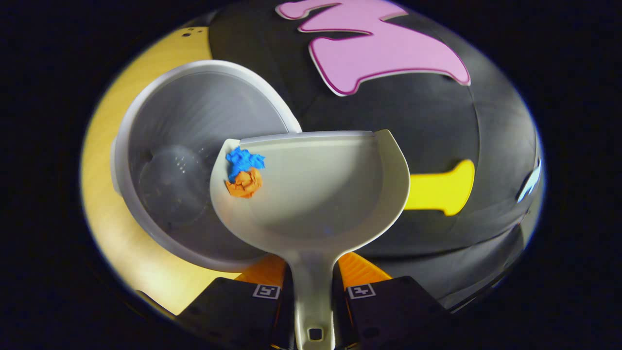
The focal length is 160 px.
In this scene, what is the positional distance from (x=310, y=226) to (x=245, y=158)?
12.8 centimetres

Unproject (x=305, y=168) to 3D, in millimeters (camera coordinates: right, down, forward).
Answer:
(-8, -15, 194)

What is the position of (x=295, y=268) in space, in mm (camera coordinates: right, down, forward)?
(-13, 79, 102)

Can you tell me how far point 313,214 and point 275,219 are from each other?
0.150 feet

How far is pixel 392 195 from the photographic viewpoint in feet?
0.520

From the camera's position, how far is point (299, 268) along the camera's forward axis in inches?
4.04

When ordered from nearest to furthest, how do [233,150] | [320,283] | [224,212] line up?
[320,283] → [224,212] → [233,150]

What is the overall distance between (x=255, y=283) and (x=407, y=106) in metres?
0.392

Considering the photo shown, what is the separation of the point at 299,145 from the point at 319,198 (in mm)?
83

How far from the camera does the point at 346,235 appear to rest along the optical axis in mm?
153

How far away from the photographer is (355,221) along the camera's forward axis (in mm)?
166

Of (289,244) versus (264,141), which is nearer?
(289,244)

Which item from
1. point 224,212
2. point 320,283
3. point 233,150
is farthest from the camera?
point 233,150

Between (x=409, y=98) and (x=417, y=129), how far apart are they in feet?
0.259

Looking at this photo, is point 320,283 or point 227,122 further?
point 227,122

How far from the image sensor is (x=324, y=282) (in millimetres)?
88

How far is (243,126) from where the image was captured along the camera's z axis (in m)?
0.188

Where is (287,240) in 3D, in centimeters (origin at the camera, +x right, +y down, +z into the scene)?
(-2.6, 7.5, 15.2)

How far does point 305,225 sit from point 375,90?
315 mm

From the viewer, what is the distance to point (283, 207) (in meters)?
0.179

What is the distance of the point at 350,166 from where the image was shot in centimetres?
19.2

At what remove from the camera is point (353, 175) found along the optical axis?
18.9cm

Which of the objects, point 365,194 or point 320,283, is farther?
point 365,194
